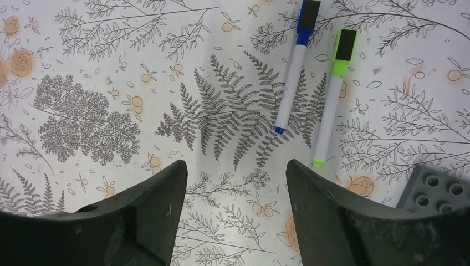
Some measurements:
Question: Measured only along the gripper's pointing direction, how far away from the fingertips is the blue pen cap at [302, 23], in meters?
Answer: 0.099 m

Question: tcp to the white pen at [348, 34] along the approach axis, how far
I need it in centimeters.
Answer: 8.7 cm

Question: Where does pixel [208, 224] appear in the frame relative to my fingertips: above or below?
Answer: below

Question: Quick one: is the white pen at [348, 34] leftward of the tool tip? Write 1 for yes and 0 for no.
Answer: 0

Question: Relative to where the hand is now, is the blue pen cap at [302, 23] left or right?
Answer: right

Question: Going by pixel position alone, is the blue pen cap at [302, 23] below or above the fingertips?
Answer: above

